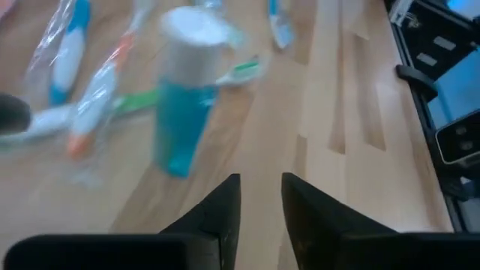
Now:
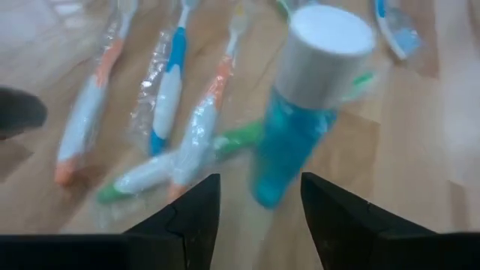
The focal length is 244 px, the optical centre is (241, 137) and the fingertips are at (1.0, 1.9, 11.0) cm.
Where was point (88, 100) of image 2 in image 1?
out of view
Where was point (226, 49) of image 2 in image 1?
[131, 23]
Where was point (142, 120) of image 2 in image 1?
[40, 73]
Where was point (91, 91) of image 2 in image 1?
out of view
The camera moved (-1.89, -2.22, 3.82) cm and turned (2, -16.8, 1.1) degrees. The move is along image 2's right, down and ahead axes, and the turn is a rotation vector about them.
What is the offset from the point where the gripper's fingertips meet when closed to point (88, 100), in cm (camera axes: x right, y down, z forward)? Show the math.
Match in image 1: out of view, so can't triangulate
Depth ≈ 14.6 cm
Right of the camera = (x - centre x) × depth / focal length = (88 - 241) × 14.6 / 244 = -9.2 cm
Down from the camera = (y - centre y) × depth / focal length = (100 - 137) × 14.6 / 244 = -2.2 cm
Offset = (right, down, depth) - fingertips = (-9.2, -2.2, 14.6) - (1.0, 1.9, 11.0) = (-10.2, -4.1, 3.6) cm
Would closing now pinch that exact spot? no
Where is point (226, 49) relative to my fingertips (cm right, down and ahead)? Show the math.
Match in image 1: (131, 23)
Lens distortion: small, but there's too little parallax to triangulate reliably
Depth ≈ 19.5 cm
Right of the camera = (x - centre x) × depth / focal length = (226 - 241) × 19.5 / 244 = -1.2 cm
Down from the camera = (y - centre y) × depth / focal length = (49 - 137) × 19.5 / 244 = -7.0 cm
Offset = (right, down, depth) - fingertips = (-1.2, -7.0, 19.5) - (1.0, 1.9, 11.0) = (-2.2, -8.9, 8.5) cm
Would closing now pinch that exact spot? no
